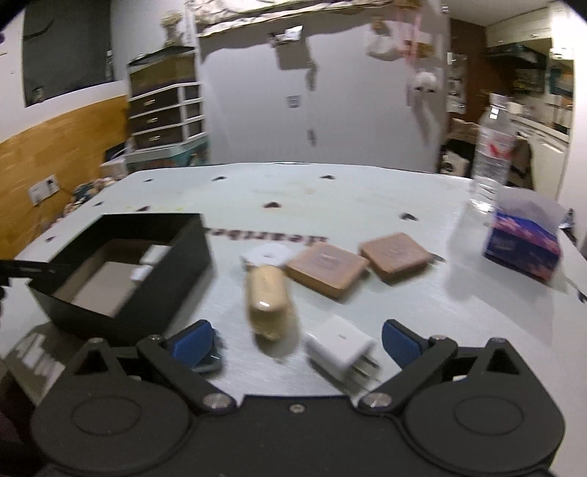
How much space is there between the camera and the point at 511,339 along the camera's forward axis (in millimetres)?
210

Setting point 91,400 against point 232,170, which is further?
point 232,170

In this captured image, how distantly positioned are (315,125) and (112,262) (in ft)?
3.482

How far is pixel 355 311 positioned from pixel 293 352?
78 mm

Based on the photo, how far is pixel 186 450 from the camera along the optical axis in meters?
0.039

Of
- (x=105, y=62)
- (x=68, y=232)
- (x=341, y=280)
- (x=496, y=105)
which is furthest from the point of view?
(x=105, y=62)

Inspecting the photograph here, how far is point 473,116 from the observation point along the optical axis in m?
2.394

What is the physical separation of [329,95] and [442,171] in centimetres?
60.6

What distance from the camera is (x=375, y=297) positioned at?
283 mm

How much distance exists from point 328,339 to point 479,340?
0.156 meters

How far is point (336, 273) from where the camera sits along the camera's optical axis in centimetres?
29.7

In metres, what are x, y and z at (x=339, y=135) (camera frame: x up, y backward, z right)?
(0.538, -1.151, 0.183)

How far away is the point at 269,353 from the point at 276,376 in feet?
0.082

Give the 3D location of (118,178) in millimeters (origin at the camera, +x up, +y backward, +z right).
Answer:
(384, -1123, -916)

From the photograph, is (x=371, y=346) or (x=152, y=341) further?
(x=371, y=346)

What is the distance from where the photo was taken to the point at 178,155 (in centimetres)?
109.4

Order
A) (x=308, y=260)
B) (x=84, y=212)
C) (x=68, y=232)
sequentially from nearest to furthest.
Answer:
1. (x=308, y=260)
2. (x=68, y=232)
3. (x=84, y=212)

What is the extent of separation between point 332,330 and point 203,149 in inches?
52.49

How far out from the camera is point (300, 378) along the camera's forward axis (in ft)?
0.692

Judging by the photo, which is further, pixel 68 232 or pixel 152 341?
pixel 68 232

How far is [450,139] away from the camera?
965 mm

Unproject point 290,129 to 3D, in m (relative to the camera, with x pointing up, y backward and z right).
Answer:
(0.587, -1.189, -0.043)

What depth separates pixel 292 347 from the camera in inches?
9.36
